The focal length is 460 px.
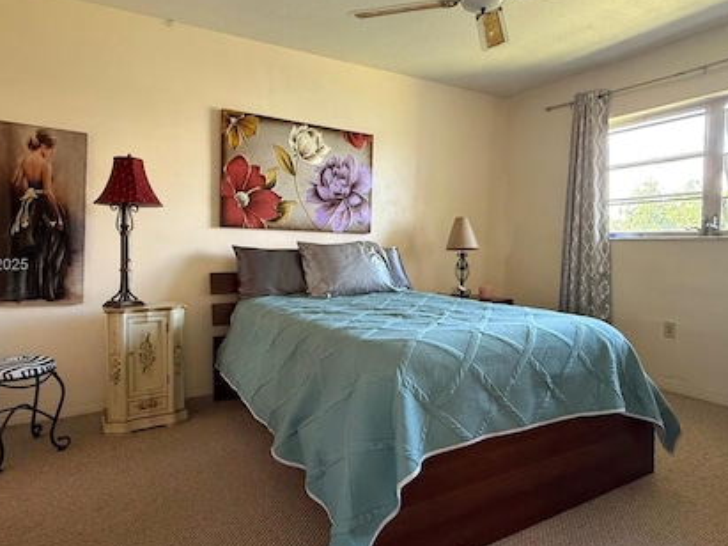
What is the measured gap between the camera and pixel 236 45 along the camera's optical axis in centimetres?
323

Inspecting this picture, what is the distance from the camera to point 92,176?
112 inches

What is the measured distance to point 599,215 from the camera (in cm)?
366

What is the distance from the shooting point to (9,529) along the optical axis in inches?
66.5

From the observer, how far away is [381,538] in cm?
139

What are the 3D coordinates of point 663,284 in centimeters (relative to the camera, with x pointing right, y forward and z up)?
(222, 338, -8)

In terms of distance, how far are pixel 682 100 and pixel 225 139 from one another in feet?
10.7

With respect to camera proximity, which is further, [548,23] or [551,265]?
[551,265]

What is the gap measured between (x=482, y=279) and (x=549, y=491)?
9.69 feet

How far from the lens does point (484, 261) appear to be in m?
4.59

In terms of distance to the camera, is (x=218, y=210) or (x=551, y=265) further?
(x=551, y=265)

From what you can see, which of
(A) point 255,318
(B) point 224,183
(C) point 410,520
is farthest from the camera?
(B) point 224,183

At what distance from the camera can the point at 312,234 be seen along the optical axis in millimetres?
3594

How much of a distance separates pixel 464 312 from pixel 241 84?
2.30m

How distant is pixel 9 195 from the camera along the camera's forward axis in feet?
8.64

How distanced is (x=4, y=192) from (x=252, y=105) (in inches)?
63.3

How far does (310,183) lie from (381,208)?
689 millimetres

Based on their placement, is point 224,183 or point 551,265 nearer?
point 224,183

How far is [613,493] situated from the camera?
6.40ft

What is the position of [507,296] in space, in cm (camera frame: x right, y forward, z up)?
(143, 455, -23)

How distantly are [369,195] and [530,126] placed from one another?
1.78 m

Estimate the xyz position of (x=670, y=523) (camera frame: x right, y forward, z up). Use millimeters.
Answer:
(1161, 1738, -947)

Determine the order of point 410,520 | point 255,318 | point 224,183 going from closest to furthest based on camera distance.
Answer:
point 410,520
point 255,318
point 224,183
